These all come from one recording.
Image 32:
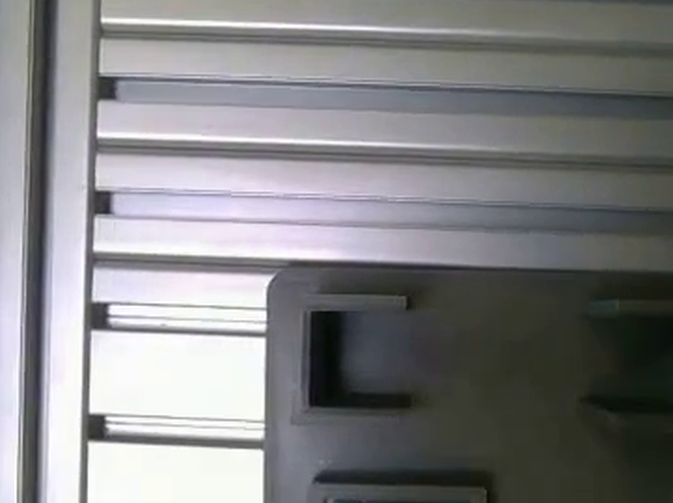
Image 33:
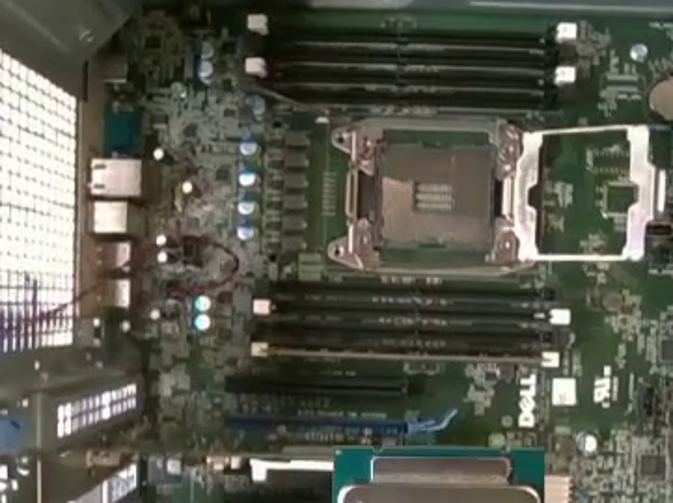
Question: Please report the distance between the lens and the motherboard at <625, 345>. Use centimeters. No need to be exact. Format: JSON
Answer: {"estimate_cm": 36}

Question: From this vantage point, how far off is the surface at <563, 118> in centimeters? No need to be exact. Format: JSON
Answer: {"estimate_cm": 37}

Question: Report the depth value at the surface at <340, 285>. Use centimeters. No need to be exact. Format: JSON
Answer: {"estimate_cm": 37}

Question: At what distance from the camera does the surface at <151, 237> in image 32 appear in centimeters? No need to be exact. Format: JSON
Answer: {"estimate_cm": 26}

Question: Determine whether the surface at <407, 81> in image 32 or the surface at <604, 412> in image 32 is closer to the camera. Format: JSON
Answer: {"estimate": "surface at <604, 412> in image 32"}

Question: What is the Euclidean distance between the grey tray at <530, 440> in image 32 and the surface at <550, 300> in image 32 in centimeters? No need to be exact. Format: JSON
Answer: {"estimate_cm": 5}

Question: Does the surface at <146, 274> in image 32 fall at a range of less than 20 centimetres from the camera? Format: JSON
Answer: {"estimate": false}

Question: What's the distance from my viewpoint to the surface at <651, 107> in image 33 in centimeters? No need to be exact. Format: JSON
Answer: {"estimate_cm": 36}

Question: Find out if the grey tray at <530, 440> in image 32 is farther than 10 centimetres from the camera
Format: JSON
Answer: {"estimate": true}

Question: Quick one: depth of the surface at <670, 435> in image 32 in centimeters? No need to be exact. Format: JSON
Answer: {"estimate_cm": 24}

